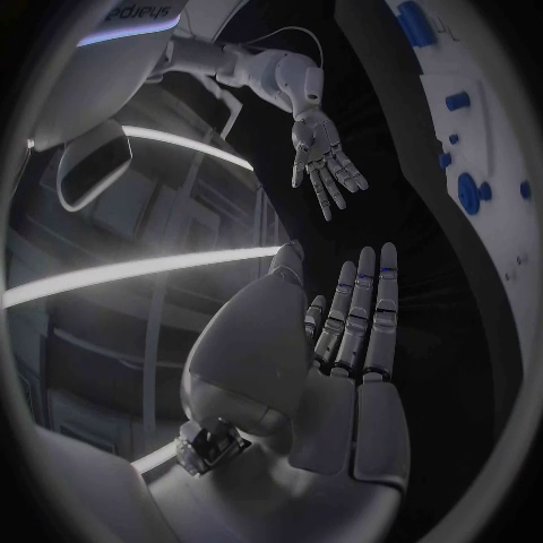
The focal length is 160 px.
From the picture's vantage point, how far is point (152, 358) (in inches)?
52.43

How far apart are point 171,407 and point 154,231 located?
2228 mm

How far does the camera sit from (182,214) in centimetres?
215.0

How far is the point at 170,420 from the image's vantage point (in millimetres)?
1644

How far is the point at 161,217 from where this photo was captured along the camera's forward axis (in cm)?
205.3

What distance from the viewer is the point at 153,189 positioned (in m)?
2.008

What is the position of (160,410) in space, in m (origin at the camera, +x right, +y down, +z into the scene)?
(-1.741, 1.683, 1.611)

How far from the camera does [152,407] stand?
117.2 centimetres

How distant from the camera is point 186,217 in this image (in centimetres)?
218.3

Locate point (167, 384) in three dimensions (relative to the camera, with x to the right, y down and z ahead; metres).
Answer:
(-1.632, 1.374, 1.808)

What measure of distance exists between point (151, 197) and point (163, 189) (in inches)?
10.03

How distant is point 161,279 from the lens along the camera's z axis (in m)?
1.591

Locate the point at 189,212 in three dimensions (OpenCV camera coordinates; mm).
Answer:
(-1385, -794, 2234)

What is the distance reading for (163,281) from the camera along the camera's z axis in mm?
1601
